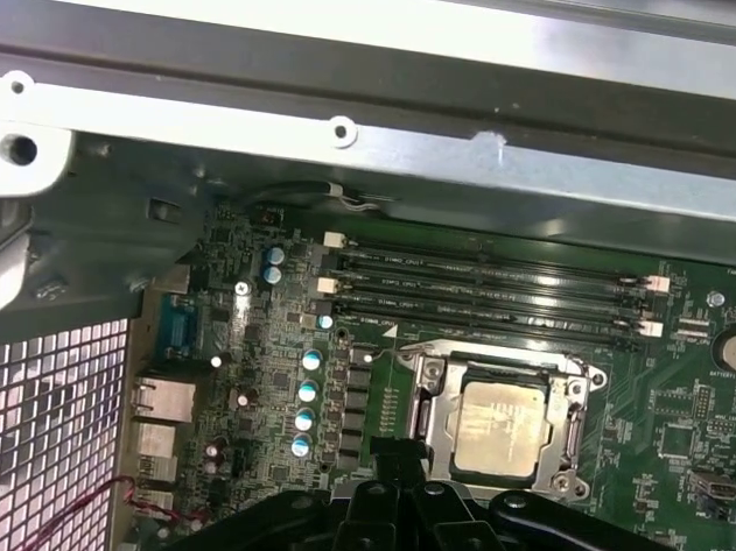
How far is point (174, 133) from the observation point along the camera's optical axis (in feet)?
0.24

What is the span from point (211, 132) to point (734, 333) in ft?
0.84

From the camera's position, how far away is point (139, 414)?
194mm

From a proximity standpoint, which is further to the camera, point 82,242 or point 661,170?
point 82,242

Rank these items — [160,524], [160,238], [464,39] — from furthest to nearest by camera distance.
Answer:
[464,39], [160,524], [160,238]

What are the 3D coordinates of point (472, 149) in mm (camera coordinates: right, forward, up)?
(16, 72, 20)

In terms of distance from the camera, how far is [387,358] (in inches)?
8.86

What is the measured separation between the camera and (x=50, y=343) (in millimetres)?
140

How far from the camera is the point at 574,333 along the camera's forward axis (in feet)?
0.73

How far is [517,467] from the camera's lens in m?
0.22

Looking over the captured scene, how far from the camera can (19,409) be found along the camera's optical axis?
5.07 inches

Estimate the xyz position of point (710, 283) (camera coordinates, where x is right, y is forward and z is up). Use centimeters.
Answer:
(17.0, 22.6, -0.4)

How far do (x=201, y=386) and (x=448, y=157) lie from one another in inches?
6.80

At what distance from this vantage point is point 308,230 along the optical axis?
0.22 meters

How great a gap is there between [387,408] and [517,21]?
0.21 m

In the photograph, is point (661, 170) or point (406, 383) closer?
point (661, 170)

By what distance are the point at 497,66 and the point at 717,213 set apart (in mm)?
43

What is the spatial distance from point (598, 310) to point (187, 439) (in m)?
0.21

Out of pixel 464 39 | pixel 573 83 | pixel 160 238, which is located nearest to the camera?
pixel 573 83

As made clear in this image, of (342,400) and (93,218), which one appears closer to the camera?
(93,218)

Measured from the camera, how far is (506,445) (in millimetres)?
218

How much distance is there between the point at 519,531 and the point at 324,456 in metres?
0.14

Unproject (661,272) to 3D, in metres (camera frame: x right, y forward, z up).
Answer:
(0.145, 0.225, 0.002)
